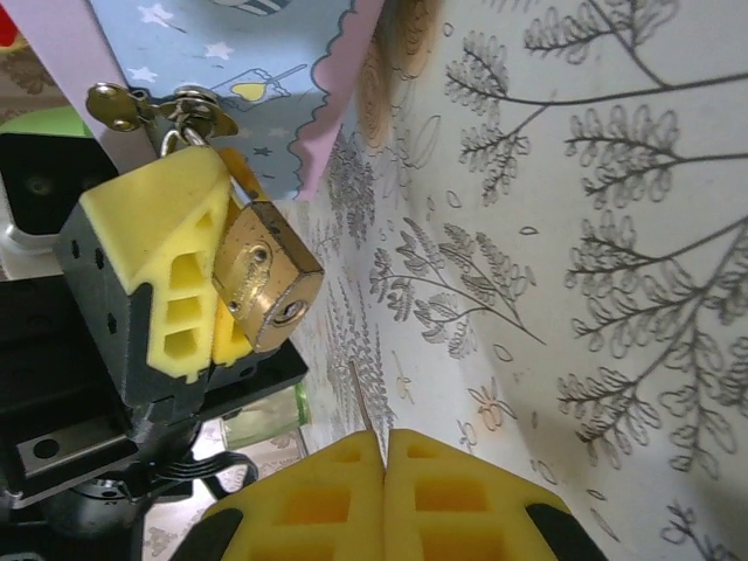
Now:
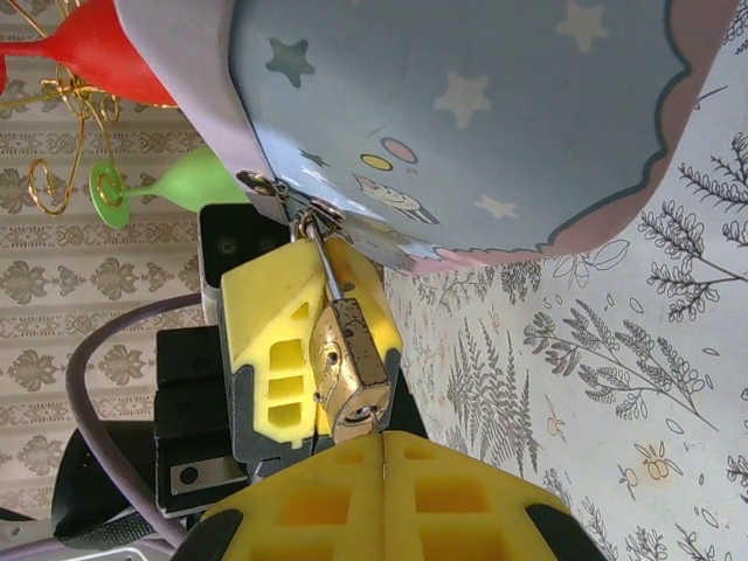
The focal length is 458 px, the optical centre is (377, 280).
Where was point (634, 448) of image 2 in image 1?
[468, 394]
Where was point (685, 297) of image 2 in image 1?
[496, 163]
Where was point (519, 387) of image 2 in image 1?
[373, 348]
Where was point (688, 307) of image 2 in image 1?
[501, 177]
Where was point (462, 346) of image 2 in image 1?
[330, 315]
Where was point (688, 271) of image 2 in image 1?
[496, 124]
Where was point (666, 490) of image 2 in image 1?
[503, 442]
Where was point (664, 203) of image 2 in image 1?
[464, 41]
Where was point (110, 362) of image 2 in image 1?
out of view
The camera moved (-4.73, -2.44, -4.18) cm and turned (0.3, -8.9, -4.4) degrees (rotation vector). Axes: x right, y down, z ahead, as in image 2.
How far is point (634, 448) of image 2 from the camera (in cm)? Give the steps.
In image 1: (468, 394)
Lens distortion: small
With the camera's turn undone = (468, 394) rotated by (-0.3, 8.9, 4.4) degrees = (535, 411)
Shift in x = 535 − 634 = -99 px
Pixels from centre = 535 − 377 = 158 px
Depth = (focal length × move right − pixels from centre × move ahead) / shift = (458 × (-4.73) − 158 × (-4.18)) / (-99) = (-2166.34 − (-660.44)) / (-99) = -1505.9 / (-99) = 15.2 cm
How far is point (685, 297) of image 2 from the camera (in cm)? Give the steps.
In image 1: (496, 163)
Lens distortion: small
With the camera's turn undone = (496, 163) rotated by (-0.3, 8.9, 4.4) degrees = (585, 172)
Shift in y = 172 − 297 = -125 px
Pixels from centre = 172 − 280 = -108 px
Depth = (focal length × move down − pixels from centre × move ahead) / shift = (458 × (-2.44) − (-108) × (-4.18)) / (-125) = (-1117.52 − 451.44) / (-125) = -1568.96 / (-125) = 12.6 cm
